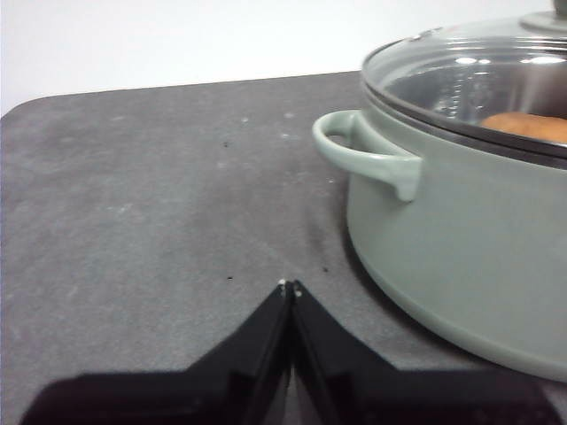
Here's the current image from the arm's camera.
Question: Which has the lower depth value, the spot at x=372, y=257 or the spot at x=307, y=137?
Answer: The spot at x=372, y=257

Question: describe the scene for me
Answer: A large pale green pot with a clear lid sits on the right side of a speckled table, with something orange-brown visible inside. The rest of the table is mostly empty, and the wall behind it is white. Dark gripper fingers show at the bottom of the view.

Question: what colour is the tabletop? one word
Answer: Gray

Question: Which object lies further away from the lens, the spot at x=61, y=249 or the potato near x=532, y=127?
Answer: The spot at x=61, y=249

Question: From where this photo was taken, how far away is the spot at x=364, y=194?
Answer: Around 0.247 m

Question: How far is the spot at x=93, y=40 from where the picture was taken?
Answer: Around 0.697 m

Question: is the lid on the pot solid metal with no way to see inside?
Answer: No, the lid is see-through with a dark rim.

